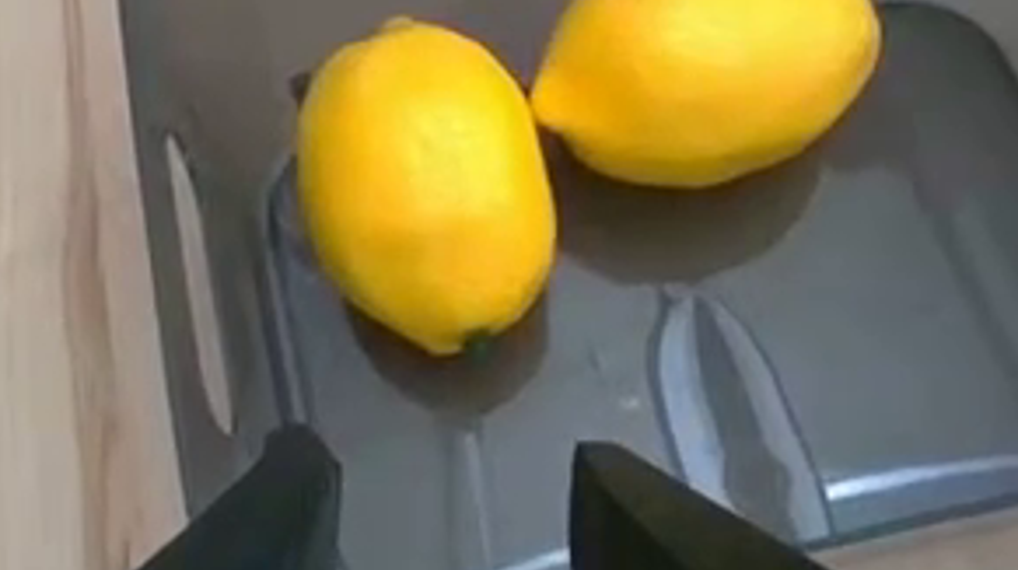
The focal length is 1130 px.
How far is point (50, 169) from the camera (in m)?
0.282
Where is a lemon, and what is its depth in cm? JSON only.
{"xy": [428, 204], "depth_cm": 20.9}
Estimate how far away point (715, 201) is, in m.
0.253
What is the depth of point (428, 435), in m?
0.239
